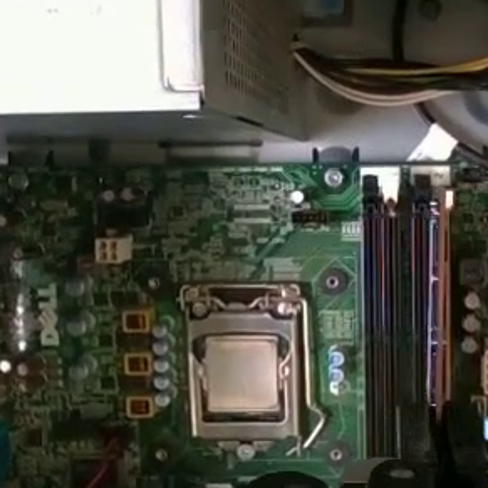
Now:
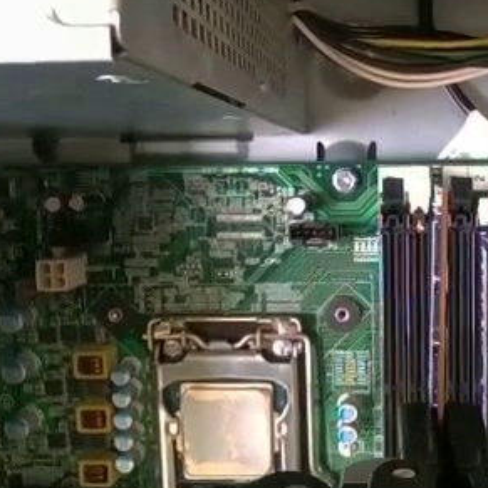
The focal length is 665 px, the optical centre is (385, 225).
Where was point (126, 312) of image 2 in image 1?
[163, 281]
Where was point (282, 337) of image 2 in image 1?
[285, 300]
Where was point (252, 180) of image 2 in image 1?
[262, 177]
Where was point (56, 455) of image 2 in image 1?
[107, 394]
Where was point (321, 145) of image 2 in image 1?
[315, 149]
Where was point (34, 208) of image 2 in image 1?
[91, 199]
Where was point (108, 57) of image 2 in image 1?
[196, 108]
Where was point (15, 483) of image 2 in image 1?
[75, 417]
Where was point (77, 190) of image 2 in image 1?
[126, 185]
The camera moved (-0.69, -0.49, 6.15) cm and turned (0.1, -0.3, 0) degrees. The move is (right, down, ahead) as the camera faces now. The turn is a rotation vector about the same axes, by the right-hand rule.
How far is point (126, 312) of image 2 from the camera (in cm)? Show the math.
In image 1: (163, 281)
Lens distortion: small
Without the rotation = (163, 281) rotated by (-0.1, 0.3, 0) degrees = (167, 282)
Parallax in x = 167 − 126 = 41 px
Pixels from centre = 167 − 385 = -218 px
Depth = (focal length × move right − pixels from centre × move ahead) ÷ parallax = (665 × (-0.69) − (-218) × 6.15) ÷ 41 = (-458.85 − (-1340.7)) ÷ 41 = 881.85 ÷ 41 = 21.5 cm
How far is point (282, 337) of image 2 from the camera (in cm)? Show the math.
In image 1: (285, 300)
Lens distortion: small
Without the rotation = (285, 300) rotated by (-0.1, 0.3, 0) degrees = (289, 301)
Parallax in y = 301 − 337 = -36 px
Pixels from centre = 301 − 225 = 76 px
Depth = (focal length × move down − pixels from centre × move ahead) ÷ parallax = (665 × (-0.49) − 76 × 6.15) ÷ (-36) = (-325.85 − 467.4) ÷ (-36) = -793.25 ÷ (-36) = 22.0 cm
